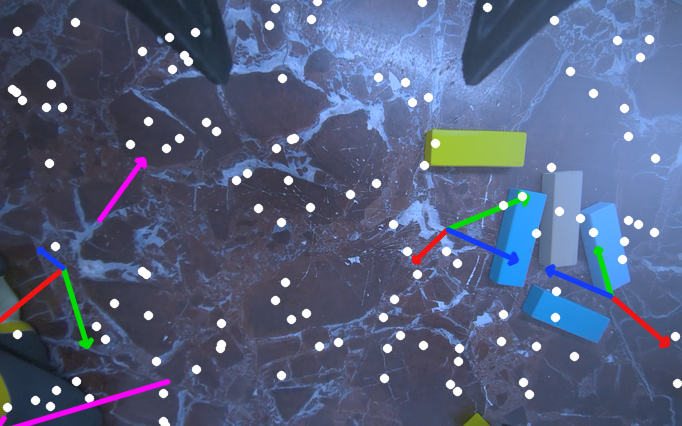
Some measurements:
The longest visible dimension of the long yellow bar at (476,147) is 96 mm.
